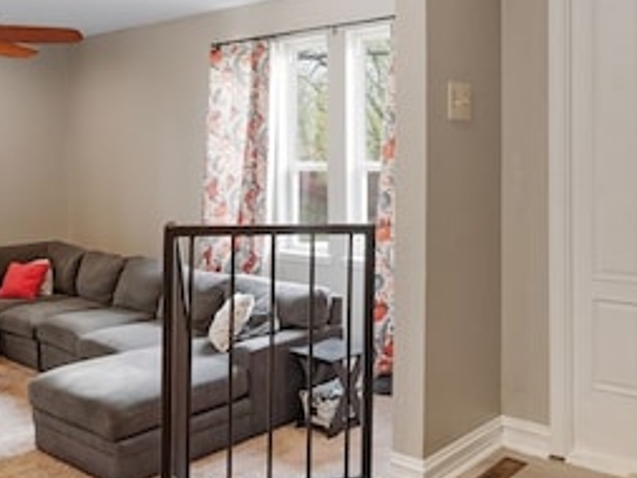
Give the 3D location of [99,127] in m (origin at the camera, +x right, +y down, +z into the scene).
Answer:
(-2.22, -1.23, 7.39)

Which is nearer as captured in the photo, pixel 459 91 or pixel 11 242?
pixel 459 91

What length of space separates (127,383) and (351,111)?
251 cm

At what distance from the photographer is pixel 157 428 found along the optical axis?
367 centimetres

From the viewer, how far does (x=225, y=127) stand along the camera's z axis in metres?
5.93

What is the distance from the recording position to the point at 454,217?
7.42 ft

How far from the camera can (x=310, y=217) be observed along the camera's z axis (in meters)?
5.61

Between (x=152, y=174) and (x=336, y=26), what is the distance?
267cm

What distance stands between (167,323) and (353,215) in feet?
10.4

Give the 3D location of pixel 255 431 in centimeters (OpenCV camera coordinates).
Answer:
(-32, 111, 420)

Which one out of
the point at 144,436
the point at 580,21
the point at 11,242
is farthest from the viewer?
the point at 11,242

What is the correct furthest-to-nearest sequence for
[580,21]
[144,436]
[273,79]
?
1. [273,79]
2. [144,436]
3. [580,21]

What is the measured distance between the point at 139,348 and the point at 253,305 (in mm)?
819

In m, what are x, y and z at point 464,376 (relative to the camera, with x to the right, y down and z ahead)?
(0.54, 0.48, 2.38)

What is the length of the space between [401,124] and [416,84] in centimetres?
15

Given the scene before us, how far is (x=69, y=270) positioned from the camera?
661cm

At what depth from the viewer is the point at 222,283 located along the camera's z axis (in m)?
5.08

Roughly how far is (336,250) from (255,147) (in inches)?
45.7

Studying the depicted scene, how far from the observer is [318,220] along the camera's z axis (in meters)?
5.49

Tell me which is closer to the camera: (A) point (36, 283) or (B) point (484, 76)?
(B) point (484, 76)

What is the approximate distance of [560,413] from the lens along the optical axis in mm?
2392

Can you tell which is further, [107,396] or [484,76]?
[107,396]

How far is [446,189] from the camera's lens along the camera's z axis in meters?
2.22
